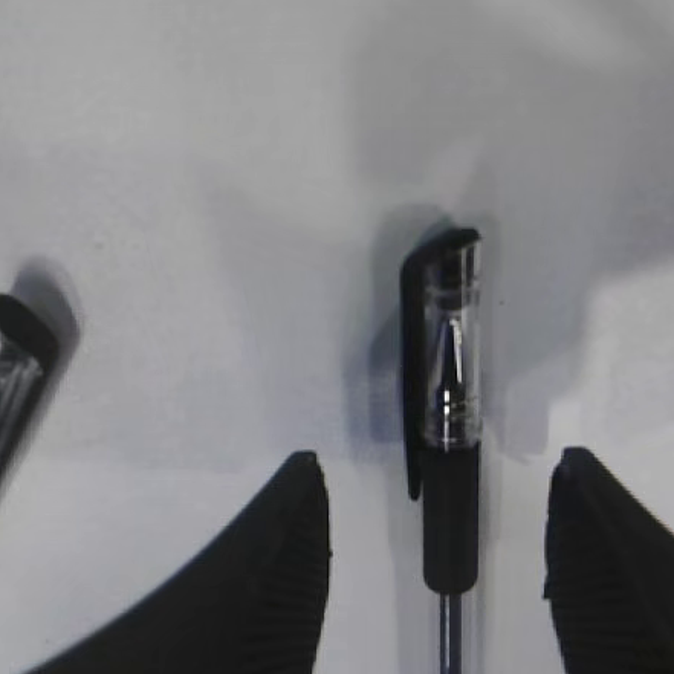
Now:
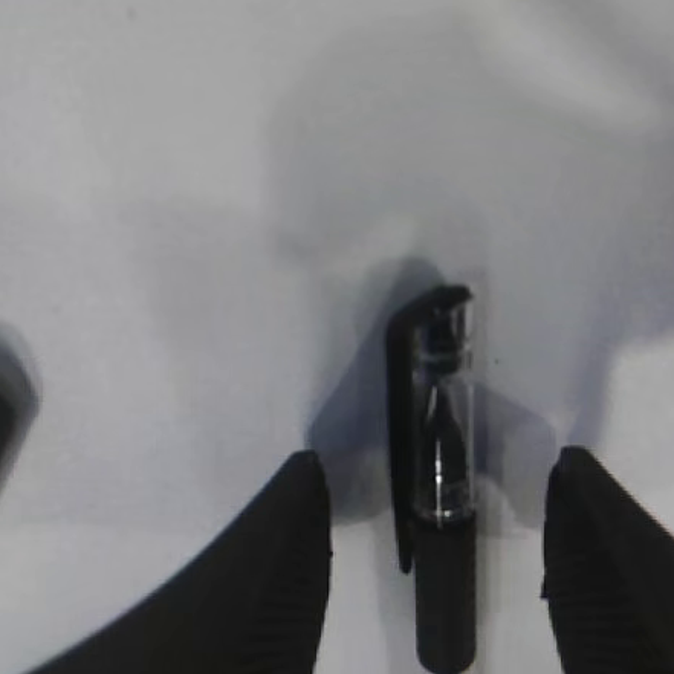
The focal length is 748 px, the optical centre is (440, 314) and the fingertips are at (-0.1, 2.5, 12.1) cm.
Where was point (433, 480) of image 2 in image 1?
[441, 410]
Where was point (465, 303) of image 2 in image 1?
[474, 243]
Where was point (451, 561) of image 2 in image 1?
[456, 487]
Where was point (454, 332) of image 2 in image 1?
[464, 270]
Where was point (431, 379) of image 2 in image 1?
[442, 315]
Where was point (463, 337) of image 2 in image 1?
[472, 275]
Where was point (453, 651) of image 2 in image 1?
[456, 573]
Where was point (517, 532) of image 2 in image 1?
[519, 457]
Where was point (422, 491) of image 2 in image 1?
[431, 420]
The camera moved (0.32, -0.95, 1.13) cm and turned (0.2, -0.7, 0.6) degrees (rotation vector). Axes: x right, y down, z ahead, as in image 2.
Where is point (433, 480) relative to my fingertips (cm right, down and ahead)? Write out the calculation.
In image 1: (441, 410)
Lens distortion: small
Without the rotation = (441, 410) rotated by (-0.2, 0.7, -0.6) degrees = (451, 413)
Parallax in y = 413 − 480 = -67 px
Pixels from centre = 413 − 314 = 99 px
Depth = (focal length × move down − pixels from centre × move ahead) / parallax = (748 × (-0.95) − 99 × 1.13) / (-67) = (-710.6 − 111.87) / (-67) = -822.47 / (-67) = 12.3 cm
Right of the camera = (x − centre x) × depth / focal length = (433 − 440) × 12.3 / 748 = -0.1 cm
Down from the camera = (y − centre y) × depth / focal length = (480 − 314) × 12.3 / 748 = 2.7 cm
From the fingertips = (right, down, depth) − fingertips = (-0.1, 2.7, 12.3) − (-0.1, 2.5, 12.1) = (0.0, 0.2, 0.2) cm
Between the fingers? yes
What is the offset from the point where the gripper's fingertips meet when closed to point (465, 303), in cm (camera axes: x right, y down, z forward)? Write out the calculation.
In image 1: (474, 243)
Lens distortion: small
Without the rotation = (474, 243) rotated by (-0.2, 0.7, -0.6) degrees = (482, 245)
Parallax in y = 245 − 303 = -58 px
Pixels from centre = 245 − 314 = -69 px
Depth = (focal length × move down − pixels from centre × move ahead) / parallax = (748 × (-0.95) − (-69) × 1.13) / (-58) = (-710.6 − (-77.97)) / (-58) = -632.63 / (-58) = 10.9 cm
Right of the camera = (x − centre x) × depth / focal length = (465 − 440) × 10.9 / 748 = 0.4 cm
Down from the camera = (y − centre y) × depth / focal length = (303 − 314) × 10.9 / 748 = -0.2 cm
From the fingertips = (right, down, depth) − fingertips = (0.4, -0.2, 10.9) − (-0.1, 2.5, 12.1) = (0.5, -2.7, -1.2) cm
Between the fingers? no
